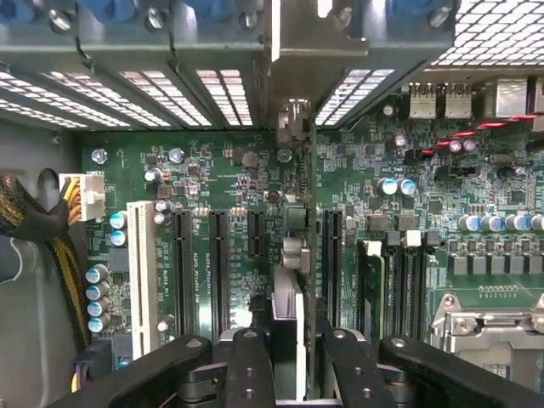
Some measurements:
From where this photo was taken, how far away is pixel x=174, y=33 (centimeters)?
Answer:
Roughly 7.2 centimeters
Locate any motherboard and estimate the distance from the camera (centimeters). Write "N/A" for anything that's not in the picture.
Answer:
x=229, y=170, 18.2 centimeters
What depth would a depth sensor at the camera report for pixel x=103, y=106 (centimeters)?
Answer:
Roughly 12.5 centimeters
